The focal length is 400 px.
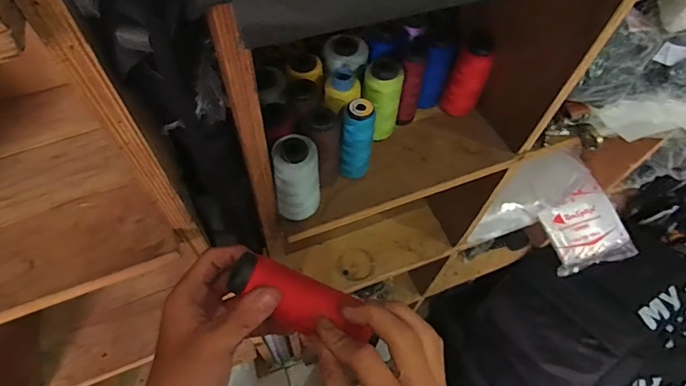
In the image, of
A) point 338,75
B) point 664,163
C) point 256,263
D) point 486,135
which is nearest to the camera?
point 256,263

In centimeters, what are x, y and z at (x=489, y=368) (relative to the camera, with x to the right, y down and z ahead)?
(36.3, 44.3, 109.1)

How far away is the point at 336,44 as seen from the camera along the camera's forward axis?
48.4 centimetres

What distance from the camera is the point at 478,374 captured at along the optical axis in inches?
43.34

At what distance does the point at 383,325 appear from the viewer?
0.26m

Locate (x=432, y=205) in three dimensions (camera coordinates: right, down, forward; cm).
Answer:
(16.9, 2.4, 80.7)

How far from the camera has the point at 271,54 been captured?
21.95 inches

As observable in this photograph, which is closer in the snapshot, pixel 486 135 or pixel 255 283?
pixel 255 283

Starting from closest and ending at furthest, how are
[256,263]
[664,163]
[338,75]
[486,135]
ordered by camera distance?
[256,263] → [338,75] → [486,135] → [664,163]

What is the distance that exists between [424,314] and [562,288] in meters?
0.45

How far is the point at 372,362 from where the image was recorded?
249 mm

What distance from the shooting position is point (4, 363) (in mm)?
542

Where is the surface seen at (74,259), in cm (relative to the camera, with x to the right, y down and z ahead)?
(-28.6, 7.1, 40.0)

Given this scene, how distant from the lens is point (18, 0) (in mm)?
191

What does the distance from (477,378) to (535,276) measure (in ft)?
1.03

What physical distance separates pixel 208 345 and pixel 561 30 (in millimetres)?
440

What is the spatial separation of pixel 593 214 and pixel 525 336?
1.066 ft

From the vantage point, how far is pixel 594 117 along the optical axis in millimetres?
576

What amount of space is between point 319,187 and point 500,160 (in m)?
0.25

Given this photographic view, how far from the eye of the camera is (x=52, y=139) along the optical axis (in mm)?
480

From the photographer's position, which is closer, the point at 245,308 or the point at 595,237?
the point at 245,308

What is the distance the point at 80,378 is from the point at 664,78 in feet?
3.10

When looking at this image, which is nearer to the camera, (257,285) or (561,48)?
(257,285)
